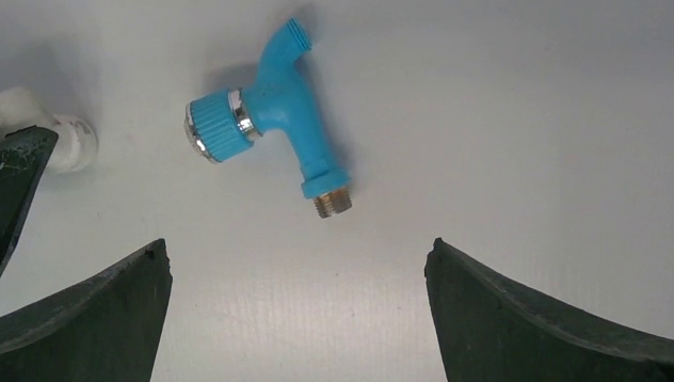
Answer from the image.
Can you tell how far the faucet at 283,99 is from the camera?
A) 161 millimeters
B) 250 millimeters
=> B)
How far from the camera would you say pixel 517,141 is?
A) 142 millimeters
B) 255 millimeters
=> B)
how far away is the white fitting at 71,145 from the camera in this shot
A) 2132 millimeters
B) 1081 millimeters
C) 278 millimeters
D) 548 millimeters
=> C)
Camera distance of pixel 449,134?
A) 91 millimeters
B) 260 millimeters
C) 440 millimeters
D) 154 millimeters
=> B)
I want to know how far pixel 435,17 is from the camera.
A) 251 millimeters
B) 157 millimeters
C) 98 millimeters
=> A)
